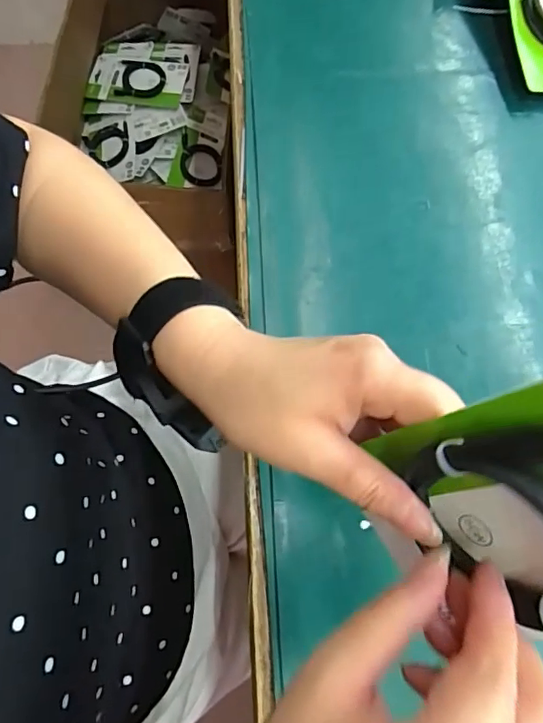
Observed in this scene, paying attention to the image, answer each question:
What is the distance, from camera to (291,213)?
0.398m

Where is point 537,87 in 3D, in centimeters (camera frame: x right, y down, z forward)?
(22.5, -23.2, 42.6)

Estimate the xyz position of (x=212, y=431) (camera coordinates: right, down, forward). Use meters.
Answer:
(-0.032, 0.038, 0.293)

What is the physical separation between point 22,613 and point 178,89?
0.930 meters

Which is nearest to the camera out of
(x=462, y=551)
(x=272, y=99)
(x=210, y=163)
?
(x=462, y=551)

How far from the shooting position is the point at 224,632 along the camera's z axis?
50.3cm

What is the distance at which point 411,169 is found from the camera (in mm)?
413

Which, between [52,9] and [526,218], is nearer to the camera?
[526,218]

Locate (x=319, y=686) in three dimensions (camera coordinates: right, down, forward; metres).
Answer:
(0.017, 0.111, 0.188)

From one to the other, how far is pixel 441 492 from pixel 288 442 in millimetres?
69

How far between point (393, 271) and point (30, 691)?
322 mm

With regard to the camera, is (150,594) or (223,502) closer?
(150,594)

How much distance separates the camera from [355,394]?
0.684 ft

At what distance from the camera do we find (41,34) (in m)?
1.205

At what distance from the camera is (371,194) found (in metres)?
0.406

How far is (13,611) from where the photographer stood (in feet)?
0.758

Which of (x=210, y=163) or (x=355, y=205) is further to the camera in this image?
(x=210, y=163)

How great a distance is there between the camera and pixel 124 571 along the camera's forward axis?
350 mm

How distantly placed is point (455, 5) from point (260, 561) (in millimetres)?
496

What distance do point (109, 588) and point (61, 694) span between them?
0.070 m

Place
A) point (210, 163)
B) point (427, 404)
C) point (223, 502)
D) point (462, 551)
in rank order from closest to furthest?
point (427, 404) < point (462, 551) < point (223, 502) < point (210, 163)

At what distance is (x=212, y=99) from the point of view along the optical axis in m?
0.952

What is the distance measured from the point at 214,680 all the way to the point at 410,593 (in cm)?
36.4
